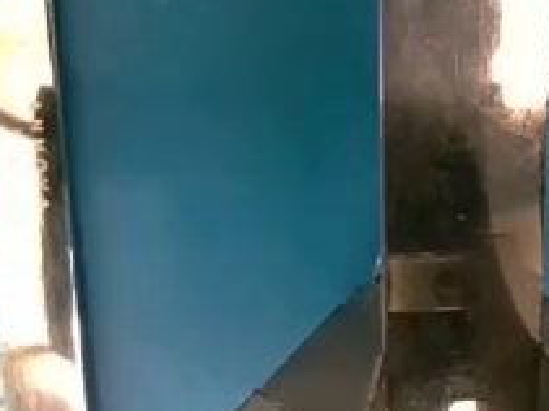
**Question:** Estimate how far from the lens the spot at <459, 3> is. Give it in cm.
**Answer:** Roughly 8.1 cm from the viewpoint.

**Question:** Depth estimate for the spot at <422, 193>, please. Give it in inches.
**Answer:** Roughly 3.3 in.

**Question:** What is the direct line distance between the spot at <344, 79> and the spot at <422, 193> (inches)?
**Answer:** I get 1.2 in.

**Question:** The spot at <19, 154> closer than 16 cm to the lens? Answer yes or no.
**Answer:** Yes

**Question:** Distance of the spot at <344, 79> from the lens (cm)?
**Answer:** Approximately 11.0 cm.

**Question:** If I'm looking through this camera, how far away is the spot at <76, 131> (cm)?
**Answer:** It's about 11.7 cm away.

